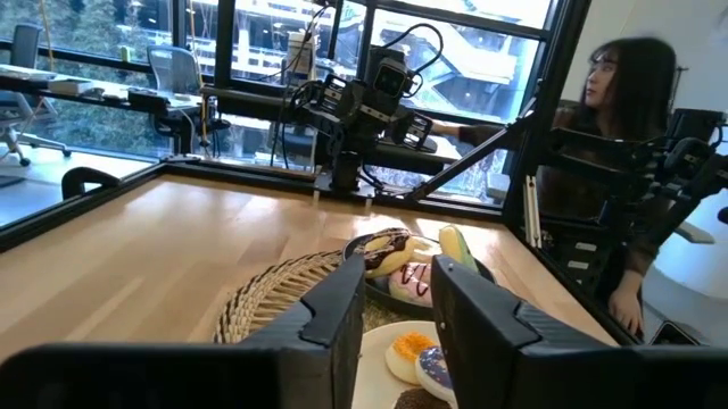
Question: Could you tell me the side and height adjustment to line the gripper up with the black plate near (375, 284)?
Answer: 0.1 in left, then 6.7 in down

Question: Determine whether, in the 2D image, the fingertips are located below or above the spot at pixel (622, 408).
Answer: above

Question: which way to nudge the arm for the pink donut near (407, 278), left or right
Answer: right

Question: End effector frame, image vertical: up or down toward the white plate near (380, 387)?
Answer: down

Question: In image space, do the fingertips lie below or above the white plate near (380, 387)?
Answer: above

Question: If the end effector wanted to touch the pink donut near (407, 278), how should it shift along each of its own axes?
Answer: 1.4 in right, then 6.4 in down, then 10.6 in forward

